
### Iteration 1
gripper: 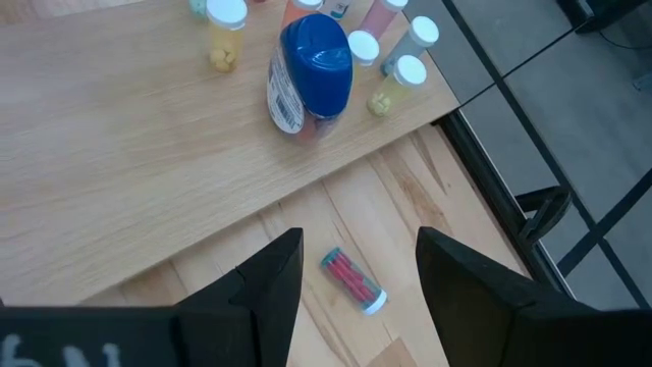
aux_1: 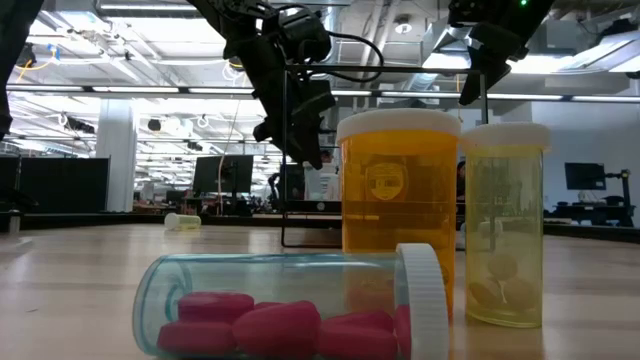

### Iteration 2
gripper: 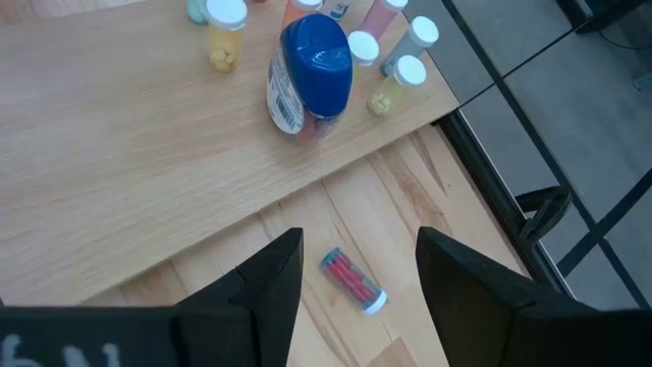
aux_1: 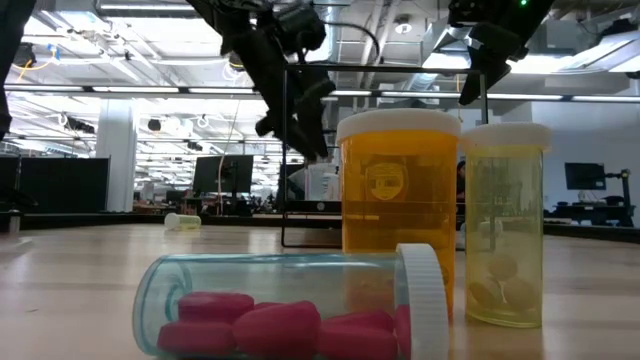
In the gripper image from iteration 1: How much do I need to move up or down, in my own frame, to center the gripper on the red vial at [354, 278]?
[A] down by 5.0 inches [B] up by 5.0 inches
A
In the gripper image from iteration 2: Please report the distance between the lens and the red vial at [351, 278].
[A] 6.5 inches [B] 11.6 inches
B
